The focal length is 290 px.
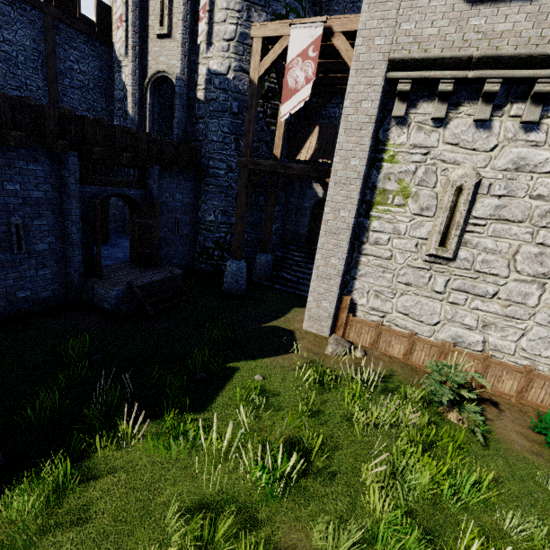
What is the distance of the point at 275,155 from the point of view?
13144 mm

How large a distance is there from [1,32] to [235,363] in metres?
16.1

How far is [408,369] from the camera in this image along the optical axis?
8.70m

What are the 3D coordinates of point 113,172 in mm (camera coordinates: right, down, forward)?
(-7971, -5048, 14259)

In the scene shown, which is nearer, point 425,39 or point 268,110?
point 425,39

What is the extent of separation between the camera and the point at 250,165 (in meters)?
10.9

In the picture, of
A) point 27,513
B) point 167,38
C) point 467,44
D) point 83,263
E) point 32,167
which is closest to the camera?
point 27,513

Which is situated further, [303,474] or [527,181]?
[527,181]

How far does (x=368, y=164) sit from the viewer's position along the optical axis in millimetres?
8543

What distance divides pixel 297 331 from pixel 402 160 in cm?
623

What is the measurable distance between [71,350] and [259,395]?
15.9 ft

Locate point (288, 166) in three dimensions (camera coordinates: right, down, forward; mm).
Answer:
(504, -3873, 10240)

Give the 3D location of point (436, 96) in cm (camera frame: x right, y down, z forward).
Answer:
(432, -477, 761)

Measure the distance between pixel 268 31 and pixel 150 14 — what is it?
7440mm

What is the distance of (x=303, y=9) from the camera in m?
12.7

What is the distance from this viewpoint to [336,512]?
14.5 feet

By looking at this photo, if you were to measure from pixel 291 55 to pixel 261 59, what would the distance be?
132 centimetres

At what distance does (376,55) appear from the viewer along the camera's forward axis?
758cm

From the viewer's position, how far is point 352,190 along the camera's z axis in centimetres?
852

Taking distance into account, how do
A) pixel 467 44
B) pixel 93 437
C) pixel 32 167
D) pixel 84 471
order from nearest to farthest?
1. pixel 84 471
2. pixel 93 437
3. pixel 467 44
4. pixel 32 167

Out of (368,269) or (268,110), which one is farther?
(268,110)

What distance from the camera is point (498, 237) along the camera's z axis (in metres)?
7.66

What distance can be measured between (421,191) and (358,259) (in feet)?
8.71
